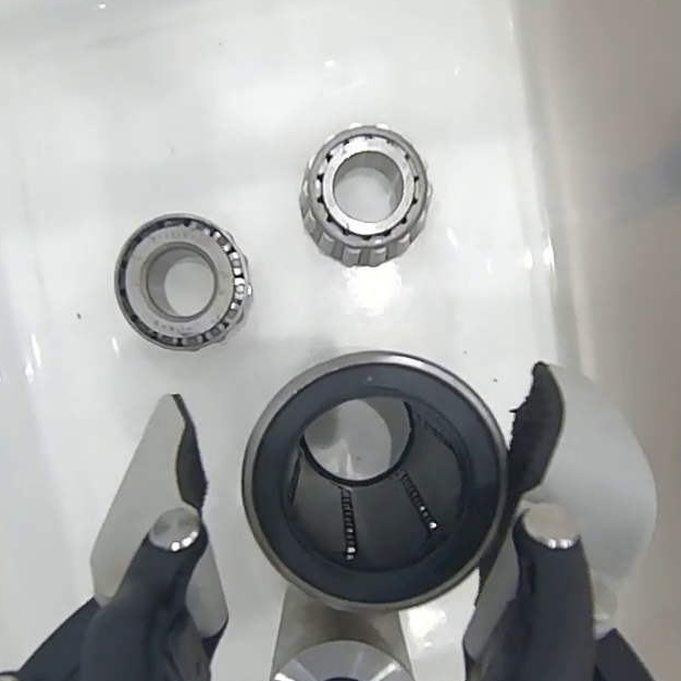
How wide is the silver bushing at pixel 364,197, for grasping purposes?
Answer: 36 millimeters
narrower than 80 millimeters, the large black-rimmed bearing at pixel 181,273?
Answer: yep
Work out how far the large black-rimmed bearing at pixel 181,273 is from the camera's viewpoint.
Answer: 153 millimeters
